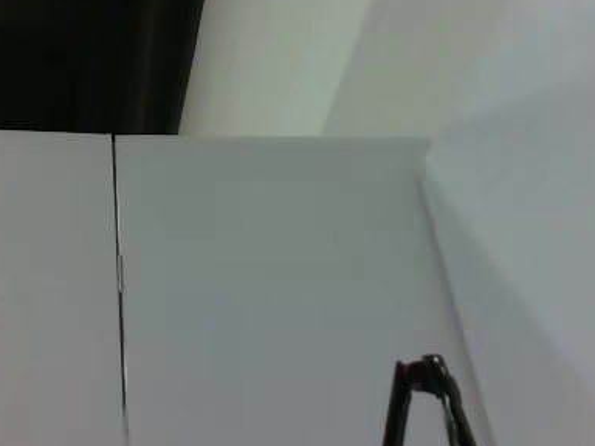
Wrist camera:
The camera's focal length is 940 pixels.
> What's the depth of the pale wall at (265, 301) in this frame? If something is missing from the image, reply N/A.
About 97 cm
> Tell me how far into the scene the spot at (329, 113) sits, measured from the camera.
About 144 cm
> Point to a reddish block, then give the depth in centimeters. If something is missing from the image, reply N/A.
N/A
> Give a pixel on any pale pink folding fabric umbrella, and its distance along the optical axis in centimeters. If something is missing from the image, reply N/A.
N/A
